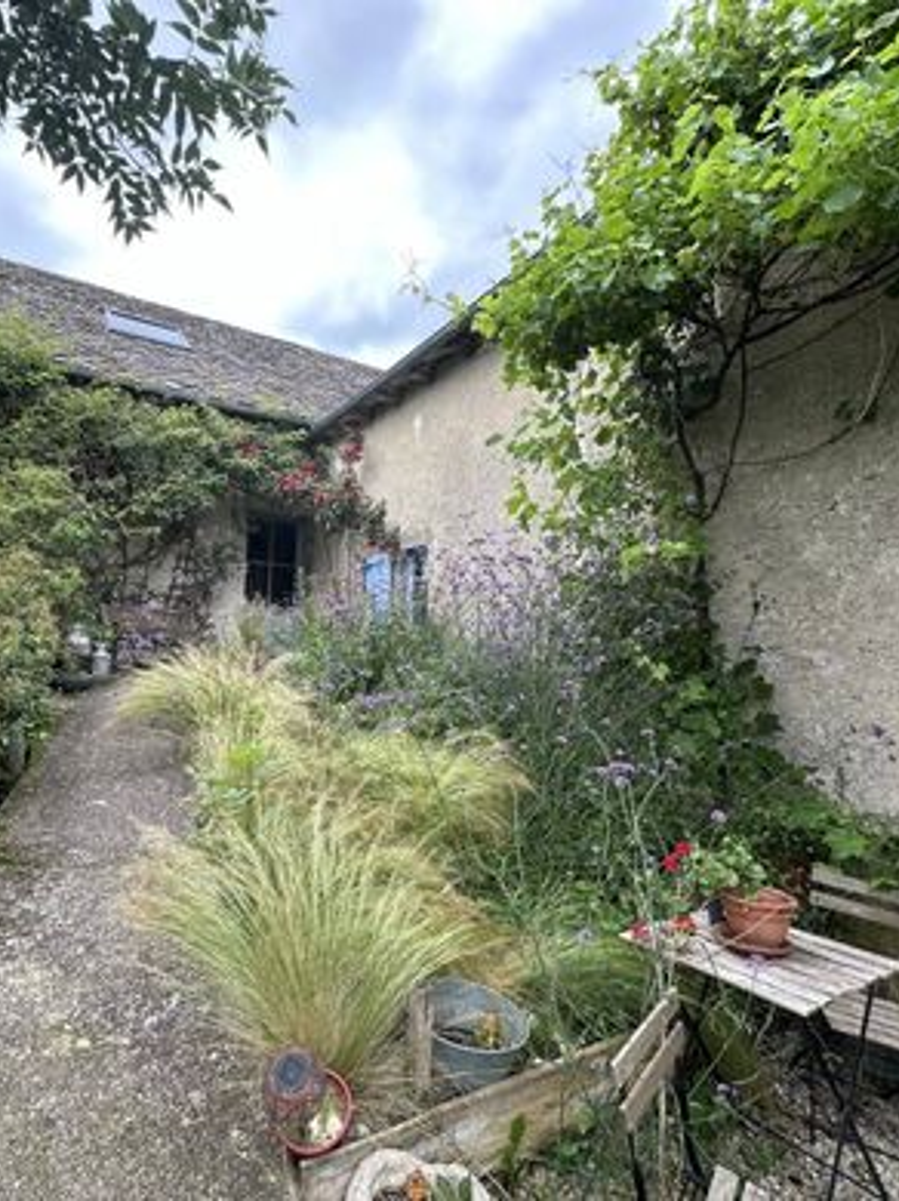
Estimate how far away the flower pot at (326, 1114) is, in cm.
160.9
